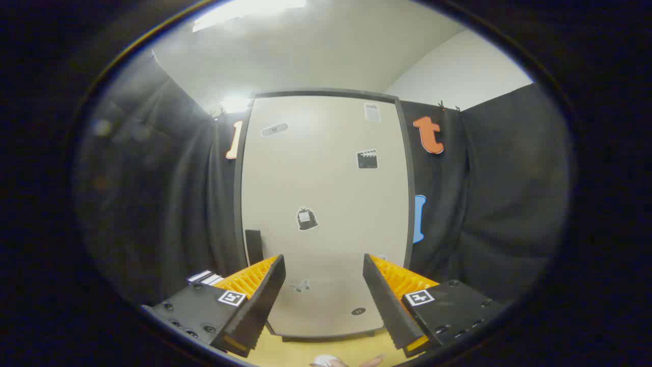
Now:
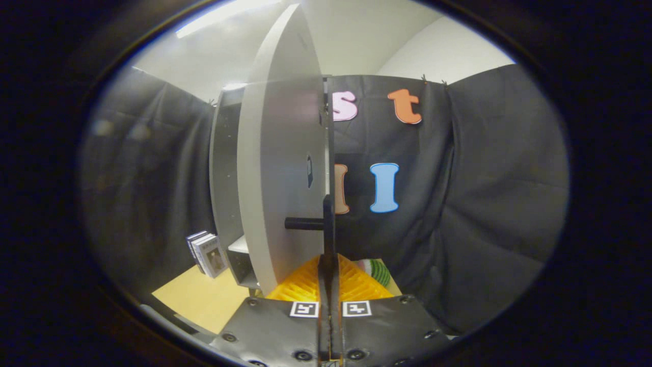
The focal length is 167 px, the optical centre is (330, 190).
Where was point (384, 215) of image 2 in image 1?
[415, 245]
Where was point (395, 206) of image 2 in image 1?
[421, 236]
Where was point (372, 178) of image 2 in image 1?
hidden
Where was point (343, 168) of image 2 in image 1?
hidden
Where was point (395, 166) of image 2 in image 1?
[422, 198]
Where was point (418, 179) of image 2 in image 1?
[441, 207]
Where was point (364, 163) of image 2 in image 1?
hidden
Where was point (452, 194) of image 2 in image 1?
[469, 220]
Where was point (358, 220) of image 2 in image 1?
hidden
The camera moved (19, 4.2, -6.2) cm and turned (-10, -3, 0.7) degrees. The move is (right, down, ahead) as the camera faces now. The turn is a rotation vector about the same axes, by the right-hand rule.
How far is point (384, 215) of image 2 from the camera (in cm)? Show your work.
In image 1: (415, 245)
Lens distortion: too large to triangulate
Estimated depth ≈ 92.0 cm
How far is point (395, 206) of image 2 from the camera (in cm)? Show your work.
In image 1: (421, 236)
Lens distortion: too large to triangulate
Estimated depth ≈ 90.1 cm
